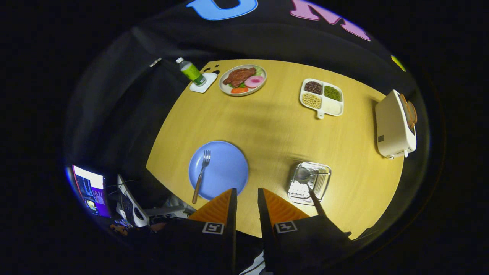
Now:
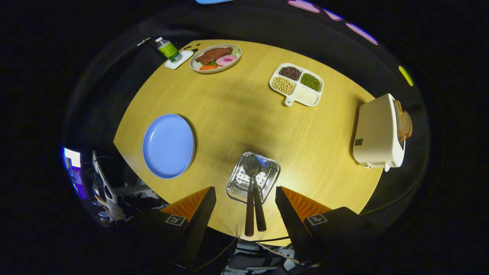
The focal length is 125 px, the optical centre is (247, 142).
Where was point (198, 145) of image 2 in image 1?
[250, 165]
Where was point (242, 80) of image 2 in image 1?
[275, 100]
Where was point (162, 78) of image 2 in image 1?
[192, 102]
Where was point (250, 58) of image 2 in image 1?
[275, 77]
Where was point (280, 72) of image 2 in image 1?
[305, 89]
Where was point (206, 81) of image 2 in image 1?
[240, 104]
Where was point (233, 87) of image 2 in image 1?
[269, 107]
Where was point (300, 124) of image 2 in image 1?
[333, 133]
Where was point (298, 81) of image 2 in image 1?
[323, 95]
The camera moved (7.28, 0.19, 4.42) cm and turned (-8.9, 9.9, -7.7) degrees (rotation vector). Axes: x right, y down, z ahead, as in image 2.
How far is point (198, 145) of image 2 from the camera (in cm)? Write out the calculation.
Same point in image 1: (250, 165)
Lens distortion: small
Without the rotation = (250, 165) rotated by (8.9, -9.9, 7.7) degrees = (227, 144)
Parallax in x = 227 - 198 = 29 px
Pixels from centre = 227 - 247 = -20 px
Depth = (focal length · move right - pixels from centre · move ahead) / parallax = (125 · 7.28 - (-20) · 4.42) / 29 = (910 - (-88.4)) / 29 = 998.4 / 29 = 34.4 cm
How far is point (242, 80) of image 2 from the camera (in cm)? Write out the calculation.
Same point in image 1: (275, 100)
Lens distortion: too large to triangulate
Depth by eye ≈ 36.5 cm
